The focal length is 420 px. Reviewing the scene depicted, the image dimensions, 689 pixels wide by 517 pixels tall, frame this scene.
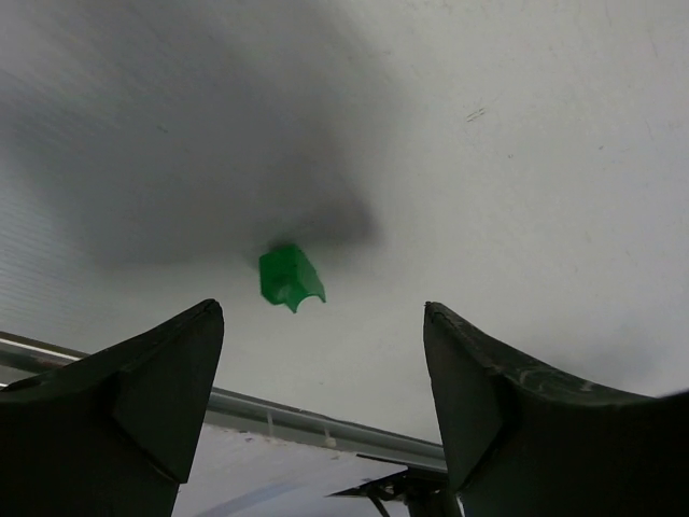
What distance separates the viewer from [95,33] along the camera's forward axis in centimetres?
10.4

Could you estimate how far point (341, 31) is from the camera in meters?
0.114

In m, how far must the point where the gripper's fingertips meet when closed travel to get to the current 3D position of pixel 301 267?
0.025

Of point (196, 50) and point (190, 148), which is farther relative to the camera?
point (190, 148)

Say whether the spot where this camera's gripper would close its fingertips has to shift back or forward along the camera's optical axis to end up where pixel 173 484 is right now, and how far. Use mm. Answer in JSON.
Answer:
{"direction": "back", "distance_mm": 43}

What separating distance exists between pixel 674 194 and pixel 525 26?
12.3 centimetres

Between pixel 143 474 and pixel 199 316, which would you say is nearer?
pixel 143 474

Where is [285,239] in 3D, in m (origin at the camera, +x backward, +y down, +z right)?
(-0.170, -0.009, -0.020)

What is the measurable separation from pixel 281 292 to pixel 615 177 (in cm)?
14.4

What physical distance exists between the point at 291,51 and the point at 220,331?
0.303ft

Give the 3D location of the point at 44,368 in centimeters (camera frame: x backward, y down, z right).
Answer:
(-21.3, 5.4, -14.9)

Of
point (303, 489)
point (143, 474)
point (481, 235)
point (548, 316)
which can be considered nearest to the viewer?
point (143, 474)

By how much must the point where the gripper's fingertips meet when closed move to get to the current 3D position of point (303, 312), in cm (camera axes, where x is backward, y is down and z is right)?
(-6.0, 0.8, -1.1)

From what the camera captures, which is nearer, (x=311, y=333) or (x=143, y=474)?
(x=143, y=474)

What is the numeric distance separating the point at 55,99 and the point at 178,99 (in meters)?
0.032

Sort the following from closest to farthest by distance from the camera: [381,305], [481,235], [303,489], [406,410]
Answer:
[481,235], [381,305], [406,410], [303,489]

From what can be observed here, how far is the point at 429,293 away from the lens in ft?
0.704

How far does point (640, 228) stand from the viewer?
20.2 cm

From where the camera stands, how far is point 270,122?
130 millimetres

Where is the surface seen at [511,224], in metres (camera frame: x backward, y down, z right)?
(-0.185, -0.017, 0.077)

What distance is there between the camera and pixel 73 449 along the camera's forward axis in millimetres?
67

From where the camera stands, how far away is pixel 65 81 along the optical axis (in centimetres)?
11.1

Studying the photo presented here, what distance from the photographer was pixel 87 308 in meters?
0.182

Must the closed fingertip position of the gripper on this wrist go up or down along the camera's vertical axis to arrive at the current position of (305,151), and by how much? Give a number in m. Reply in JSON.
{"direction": "up", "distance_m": 0.054}

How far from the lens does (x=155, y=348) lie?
0.097 meters

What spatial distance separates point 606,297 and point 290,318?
187 millimetres

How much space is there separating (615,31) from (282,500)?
51.7 centimetres
